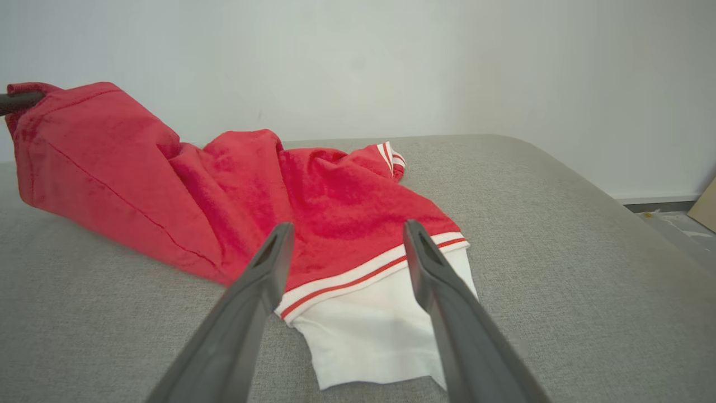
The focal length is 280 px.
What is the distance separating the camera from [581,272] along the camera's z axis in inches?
8.60

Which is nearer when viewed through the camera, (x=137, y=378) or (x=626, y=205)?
(x=137, y=378)

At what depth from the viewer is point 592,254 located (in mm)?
234

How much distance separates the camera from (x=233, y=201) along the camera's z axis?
9.53 inches

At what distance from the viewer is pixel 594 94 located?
1.982 ft

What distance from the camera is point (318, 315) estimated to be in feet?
0.607

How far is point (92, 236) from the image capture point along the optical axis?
9.71 inches

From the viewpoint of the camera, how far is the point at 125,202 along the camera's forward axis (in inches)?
8.68

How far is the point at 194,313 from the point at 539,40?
737 mm

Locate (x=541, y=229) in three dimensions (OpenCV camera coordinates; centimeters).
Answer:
(17.4, 0.7, 25.7)

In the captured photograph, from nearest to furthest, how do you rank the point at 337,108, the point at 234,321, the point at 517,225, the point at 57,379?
the point at 234,321 → the point at 57,379 → the point at 517,225 → the point at 337,108

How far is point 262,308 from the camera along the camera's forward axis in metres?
0.079

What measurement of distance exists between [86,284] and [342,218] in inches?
8.28

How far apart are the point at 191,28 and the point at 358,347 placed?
2.068ft

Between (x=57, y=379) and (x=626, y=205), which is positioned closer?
(x=57, y=379)

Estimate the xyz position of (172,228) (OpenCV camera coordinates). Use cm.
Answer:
(-14.8, 0.5, 21.6)

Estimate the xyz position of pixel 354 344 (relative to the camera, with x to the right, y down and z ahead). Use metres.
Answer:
(-0.002, 0.078, 0.175)

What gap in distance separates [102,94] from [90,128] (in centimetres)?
4.2

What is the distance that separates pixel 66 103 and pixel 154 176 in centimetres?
10.5

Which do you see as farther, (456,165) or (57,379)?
(456,165)

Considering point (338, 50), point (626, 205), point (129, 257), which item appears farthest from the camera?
point (626, 205)

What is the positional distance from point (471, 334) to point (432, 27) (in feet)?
2.028

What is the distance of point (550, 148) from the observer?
0.675 m
